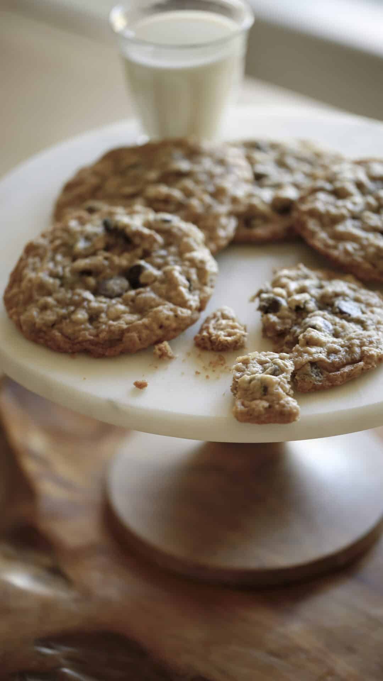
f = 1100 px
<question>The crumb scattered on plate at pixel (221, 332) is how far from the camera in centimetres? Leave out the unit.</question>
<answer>50.1</answer>
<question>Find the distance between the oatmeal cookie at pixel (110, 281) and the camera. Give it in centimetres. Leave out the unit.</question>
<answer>51.5</answer>
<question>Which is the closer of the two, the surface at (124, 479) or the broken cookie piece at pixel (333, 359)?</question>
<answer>broken cookie piece at pixel (333, 359)</answer>
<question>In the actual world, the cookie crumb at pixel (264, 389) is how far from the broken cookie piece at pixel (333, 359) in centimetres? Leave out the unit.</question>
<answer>3.5</answer>
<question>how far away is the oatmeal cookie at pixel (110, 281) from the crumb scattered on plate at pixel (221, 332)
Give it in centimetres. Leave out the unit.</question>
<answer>5.8</answer>
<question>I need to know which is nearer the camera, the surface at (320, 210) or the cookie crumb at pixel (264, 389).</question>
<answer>cookie crumb at pixel (264, 389)</answer>
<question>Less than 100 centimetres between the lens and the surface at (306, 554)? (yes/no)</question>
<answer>yes</answer>
